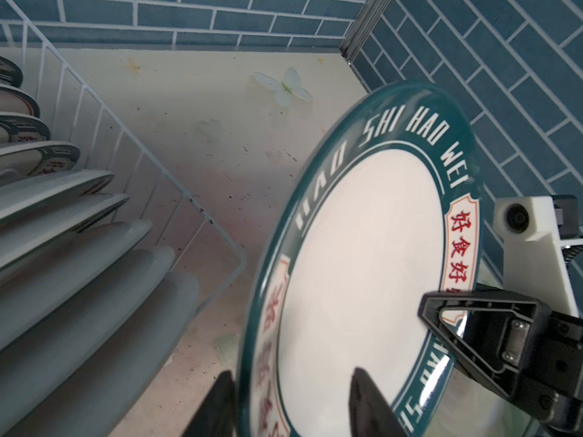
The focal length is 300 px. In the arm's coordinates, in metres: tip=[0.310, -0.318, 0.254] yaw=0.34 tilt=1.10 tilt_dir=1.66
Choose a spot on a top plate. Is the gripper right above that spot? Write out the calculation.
Top plate: pixel (4, 69)
Going straight down, the gripper lands at: (273, 386)
Error right in the image ~ -0.194 m
Error up in the image ~ 0.229 m
Image right, in the arm's axes = (cos(yaw), sin(yaw)) = (cos(0.34), sin(0.34)) = (0.943, 0.333)
Image up, in the arm's axes = (-sin(yaw), cos(yaw)) = (-0.333, 0.943)
Move = error right * image right + error up * image up = -0.194 * (0.943, 0.333) + 0.229 * (-0.333, 0.943) = (-0.259, 0.151) m
Goal = tip + move = (0.310, -0.318) + (-0.259, 0.151) = (0.051, -0.167) m
Distance to move = sqrt((-0.259)**2 + 0.151**2) = 0.300 m
Lined up (within 0.02 m)? 0.300 >= 0.02, so no
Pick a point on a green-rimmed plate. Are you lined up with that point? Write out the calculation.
Green-rimmed plate: pixel (375, 239)
Going straight down, the gripper lands at: (273, 386)
Error right in the image ~ 0.054 m
Error up in the image ~ 0.062 m
Image right, in the arm's axes = (cos(yaw), sin(yaw)) = (cos(0.34), sin(0.34)) = (0.943, 0.333)
Image up, in the arm's axes = (-sin(yaw), cos(yaw)) = (-0.333, 0.943)
Move = error right * image right + error up * image up = 0.054 * (0.943, 0.333) + 0.062 * (-0.333, 0.943) = (0.030, 0.076) m
Goal = tip + move = (0.310, -0.318) + (0.030, 0.076) = (0.340, -0.242) m
Distance to move = sqrt(0.030**2 + 0.076**2) = 0.082 m
Lined up (within 0.02 m)? 0.082 >= 0.02, so no
